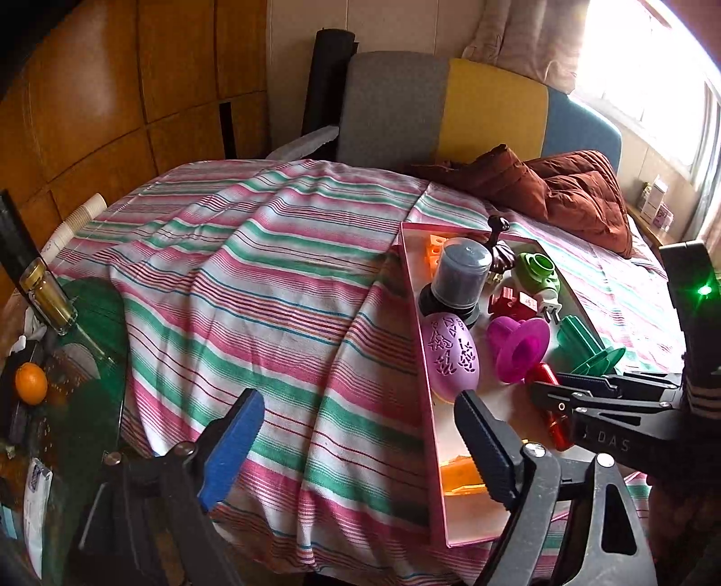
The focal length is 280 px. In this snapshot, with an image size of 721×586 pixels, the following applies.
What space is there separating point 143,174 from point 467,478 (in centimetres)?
103.4

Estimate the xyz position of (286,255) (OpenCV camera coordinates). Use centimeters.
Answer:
(-8.0, -6.6, 29.7)

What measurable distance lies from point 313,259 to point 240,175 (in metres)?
0.354

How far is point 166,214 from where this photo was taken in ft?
1.276

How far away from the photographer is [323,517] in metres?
0.131

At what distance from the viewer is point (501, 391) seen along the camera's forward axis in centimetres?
18.9

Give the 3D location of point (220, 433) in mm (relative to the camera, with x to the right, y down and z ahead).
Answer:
(-46, 40, 78)

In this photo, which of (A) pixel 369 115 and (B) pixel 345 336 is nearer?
(B) pixel 345 336

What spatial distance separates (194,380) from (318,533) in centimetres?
13.8

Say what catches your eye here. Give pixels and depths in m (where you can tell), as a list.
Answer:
- green glass table (90, 324)
- striped bedcloth (271, 270): 0.280 m
- upholstered headboard (442, 108): 0.726 m
- shiny red metal cylinder (557, 428): 0.149 m
- bottle (45, 293)
- pink-rimmed white tray (417, 315)

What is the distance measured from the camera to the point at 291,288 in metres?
0.263

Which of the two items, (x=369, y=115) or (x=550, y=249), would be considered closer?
(x=550, y=249)

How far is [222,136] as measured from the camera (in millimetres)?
876

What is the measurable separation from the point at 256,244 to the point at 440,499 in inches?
12.35

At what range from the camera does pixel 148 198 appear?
0.453 metres

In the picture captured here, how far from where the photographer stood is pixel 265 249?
307 millimetres

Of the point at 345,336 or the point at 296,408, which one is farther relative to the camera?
the point at 345,336

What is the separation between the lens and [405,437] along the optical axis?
168 mm
